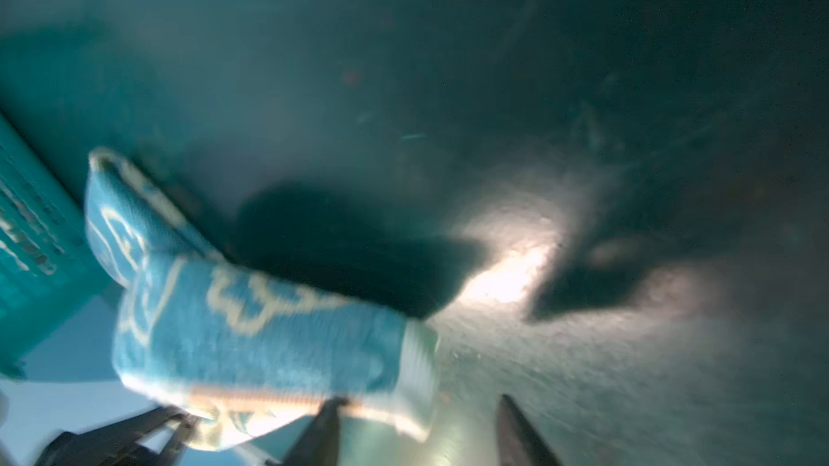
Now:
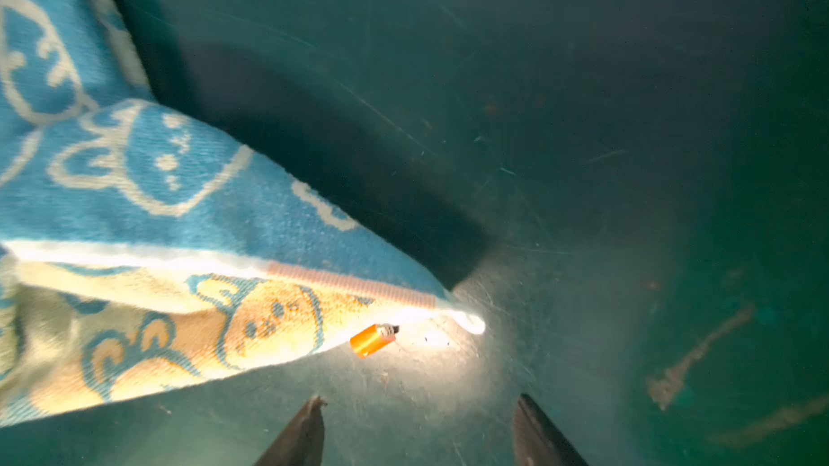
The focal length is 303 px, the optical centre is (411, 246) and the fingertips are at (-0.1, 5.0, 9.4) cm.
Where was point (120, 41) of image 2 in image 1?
[157, 201]
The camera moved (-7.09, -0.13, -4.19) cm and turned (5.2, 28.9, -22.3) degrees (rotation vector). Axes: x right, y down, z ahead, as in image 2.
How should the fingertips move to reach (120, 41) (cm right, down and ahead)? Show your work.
Same point in image 1: (157, 201)
Lens distortion: small
Without the rotation = (157, 201) rotated by (-5.2, -28.9, 22.3) degrees = (-236, -28)
Disparity in x = -236 - 120 = -356 px
Pixels from centre = -236 - 411 = -647 px
Depth = (focal length · move right - pixels from centre · move ahead) / disparity = (303 · (-7.09) - (-647) · (-4.19)) / (-356) = (-2148.27 - 2710.93) / (-356) = -4859.2 / (-356) = 13.6 cm
Right of the camera ≈ -13.1 cm
Down from the camera ≈ -8.6 cm
From the fingertips = (right, down, depth) - fingertips = (-13.1, -8.6, 13.6) - (-0.1, 5.0, 9.4) = (-13.0, -13.6, 4.2) cm
Would closing now pinch that exact spot? no
